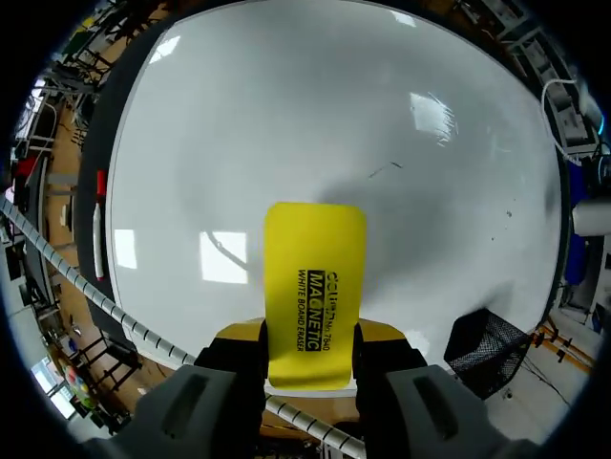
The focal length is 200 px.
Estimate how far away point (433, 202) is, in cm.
17.5
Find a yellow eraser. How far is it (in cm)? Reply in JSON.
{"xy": [315, 241], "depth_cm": 8.8}
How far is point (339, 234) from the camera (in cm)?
8.9
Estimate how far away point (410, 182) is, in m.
0.173
